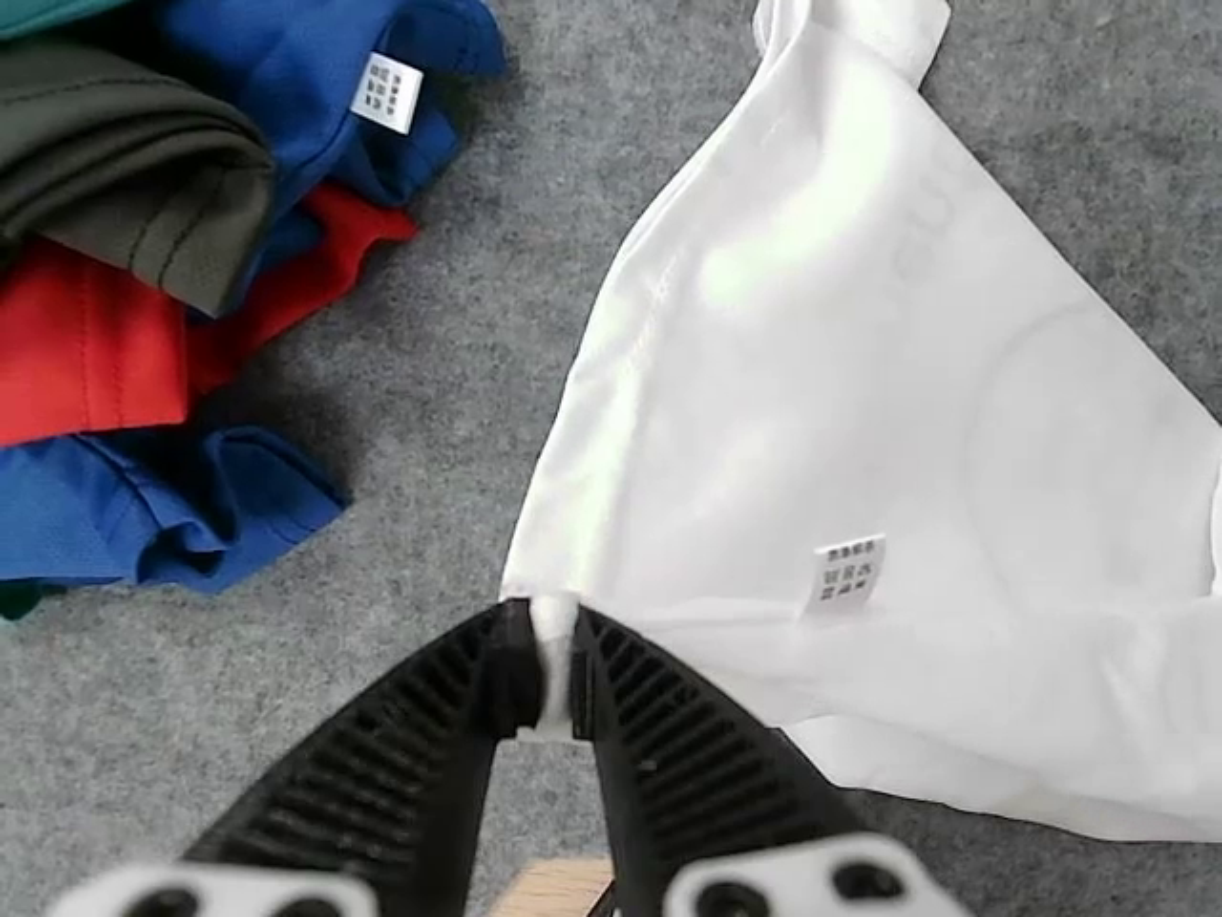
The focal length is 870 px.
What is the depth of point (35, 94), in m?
0.156
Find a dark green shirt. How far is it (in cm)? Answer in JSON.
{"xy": [115, 161], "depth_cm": 16.1}
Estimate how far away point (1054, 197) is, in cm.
22.8
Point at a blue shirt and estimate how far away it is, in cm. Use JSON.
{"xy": [289, 79], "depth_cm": 19.3}
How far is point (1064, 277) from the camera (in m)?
0.221
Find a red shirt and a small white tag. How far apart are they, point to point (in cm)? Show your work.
Red shirt: pixel (96, 352), depth ~ 18.5 cm
Small white tag: pixel (850, 575), depth ~ 21.5 cm
Difference in the image plane ~ 17.6 cm
Depth difference = 21.5 - 18.5 = 3.0 cm
Straight-line distance = sqrt(difference in the image plane**2 + depth difference**2) = sqrt(17.6**2 + 3.0**2) = 17.9 cm
